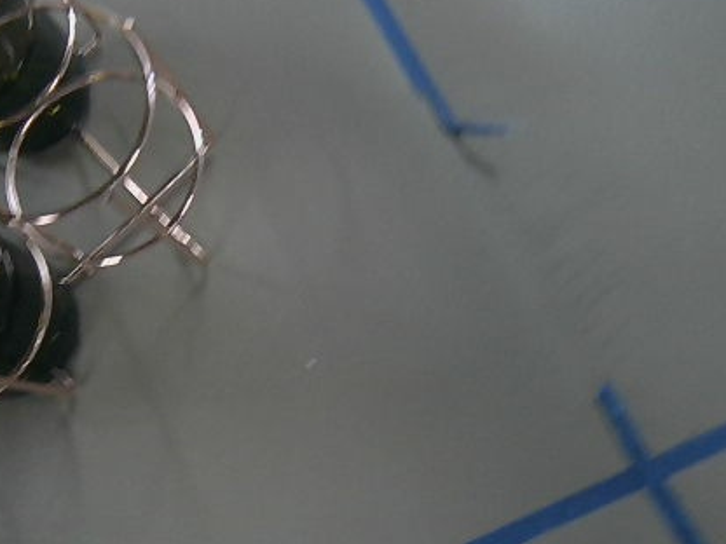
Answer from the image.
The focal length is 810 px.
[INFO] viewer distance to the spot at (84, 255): 39cm
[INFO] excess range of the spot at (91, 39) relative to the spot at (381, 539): 7cm
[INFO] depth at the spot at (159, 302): 38cm
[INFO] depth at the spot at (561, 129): 38cm
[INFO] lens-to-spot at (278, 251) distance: 38cm
